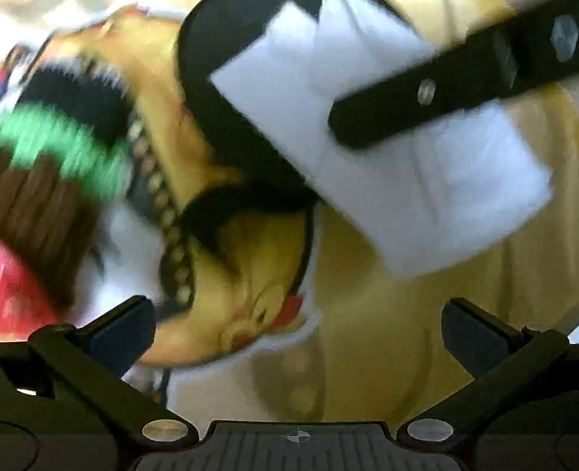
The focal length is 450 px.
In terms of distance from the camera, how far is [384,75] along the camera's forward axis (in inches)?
5.24

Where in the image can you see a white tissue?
(393,149)

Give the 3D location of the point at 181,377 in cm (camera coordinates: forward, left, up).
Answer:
(17.6, 4.4, -5.8)

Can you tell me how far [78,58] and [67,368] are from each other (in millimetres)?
184

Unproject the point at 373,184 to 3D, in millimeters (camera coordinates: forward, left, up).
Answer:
(152, -29, 17)

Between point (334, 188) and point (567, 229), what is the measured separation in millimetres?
142

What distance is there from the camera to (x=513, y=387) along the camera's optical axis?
7.2 cm

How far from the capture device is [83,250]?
0.16 metres

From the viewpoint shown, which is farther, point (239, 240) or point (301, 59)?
point (239, 240)

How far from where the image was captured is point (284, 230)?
19.6 cm

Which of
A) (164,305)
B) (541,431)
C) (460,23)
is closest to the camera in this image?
(541,431)

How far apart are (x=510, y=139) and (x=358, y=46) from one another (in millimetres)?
58

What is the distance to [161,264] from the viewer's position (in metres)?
0.19

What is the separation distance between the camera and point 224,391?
0.579 feet

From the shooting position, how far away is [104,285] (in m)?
0.18

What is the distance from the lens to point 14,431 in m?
0.06

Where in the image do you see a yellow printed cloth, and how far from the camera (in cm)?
[416,324], 19.2 cm

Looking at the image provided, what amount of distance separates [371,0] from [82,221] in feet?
0.42

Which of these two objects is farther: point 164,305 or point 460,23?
point 460,23
